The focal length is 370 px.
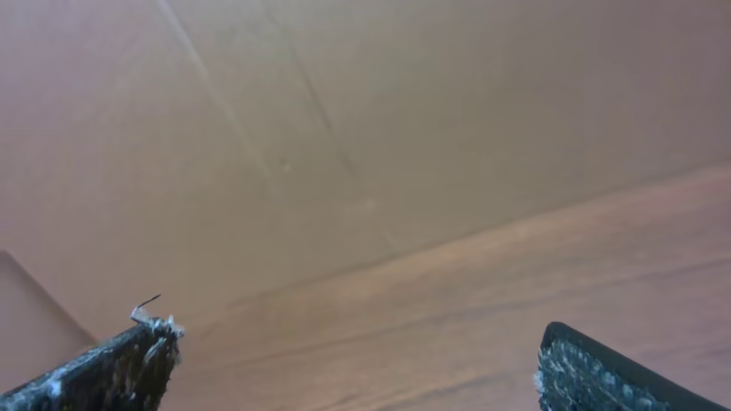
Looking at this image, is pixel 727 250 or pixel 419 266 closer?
pixel 727 250

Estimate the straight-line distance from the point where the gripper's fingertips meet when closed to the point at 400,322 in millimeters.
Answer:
432

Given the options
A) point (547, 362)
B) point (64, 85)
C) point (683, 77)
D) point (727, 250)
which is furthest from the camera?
point (64, 85)

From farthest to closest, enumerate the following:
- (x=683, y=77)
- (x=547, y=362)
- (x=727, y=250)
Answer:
1. (x=683, y=77)
2. (x=727, y=250)
3. (x=547, y=362)

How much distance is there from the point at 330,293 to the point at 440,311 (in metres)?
0.216

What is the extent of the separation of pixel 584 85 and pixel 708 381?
1.118ft

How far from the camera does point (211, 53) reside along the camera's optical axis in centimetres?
53.0

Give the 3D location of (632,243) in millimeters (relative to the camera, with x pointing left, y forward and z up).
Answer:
(-320, 435, -48)

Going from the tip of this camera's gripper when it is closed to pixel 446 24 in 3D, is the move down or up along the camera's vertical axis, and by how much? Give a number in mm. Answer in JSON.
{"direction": "up", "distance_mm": 260}

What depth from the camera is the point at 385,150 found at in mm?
554

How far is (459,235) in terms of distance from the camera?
1.967 ft

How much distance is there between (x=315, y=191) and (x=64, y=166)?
47.7cm

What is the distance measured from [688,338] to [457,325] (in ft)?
0.710

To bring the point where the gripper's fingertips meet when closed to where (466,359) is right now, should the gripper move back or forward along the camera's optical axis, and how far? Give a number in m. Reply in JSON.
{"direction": "forward", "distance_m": 0.314}

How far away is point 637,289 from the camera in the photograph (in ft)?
1.257

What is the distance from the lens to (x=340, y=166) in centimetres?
57.8

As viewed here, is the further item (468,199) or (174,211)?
(174,211)

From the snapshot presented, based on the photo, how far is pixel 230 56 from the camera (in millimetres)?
528

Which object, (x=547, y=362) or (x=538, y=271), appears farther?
(x=538, y=271)

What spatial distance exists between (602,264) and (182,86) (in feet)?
2.044

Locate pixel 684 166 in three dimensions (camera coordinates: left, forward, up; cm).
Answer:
(-43.3, 49.2, 5.0)

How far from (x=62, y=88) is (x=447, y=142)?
0.623 metres

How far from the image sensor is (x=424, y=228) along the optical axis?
0.606m

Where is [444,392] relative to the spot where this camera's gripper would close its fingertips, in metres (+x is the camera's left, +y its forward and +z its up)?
(-0.087, 0.292, -0.163)

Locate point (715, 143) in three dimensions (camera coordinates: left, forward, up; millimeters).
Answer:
(-455, 474, 78)

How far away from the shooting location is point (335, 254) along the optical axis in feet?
2.163

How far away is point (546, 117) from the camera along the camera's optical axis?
493mm
